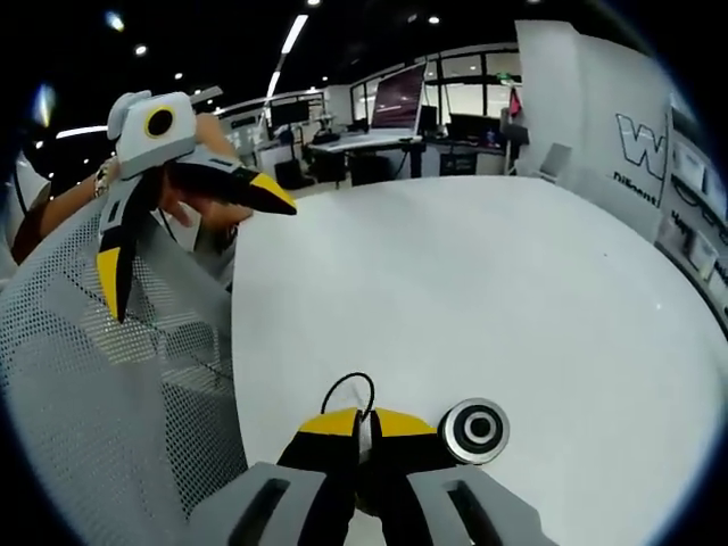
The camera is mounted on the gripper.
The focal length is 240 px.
[INFO] estimated 3D distance, pixel (284, 296) to pixel (385, 278): 10.4cm.
[INFO] closest between pixel (311, 231) and pixel (352, 99): Pixel (311, 231).
[INFO] relative depth pixel (284, 296) wrt pixel (308, 390): 7.7cm.
[INFO] relative depth pixel (385, 278) wrt pixel (513, 380): 9.9cm.
[INFO] pixel (340, 84) depth: 339.1cm.
[INFO] measured distance pixel (352, 99) to pixel (513, 380): 515.8cm.
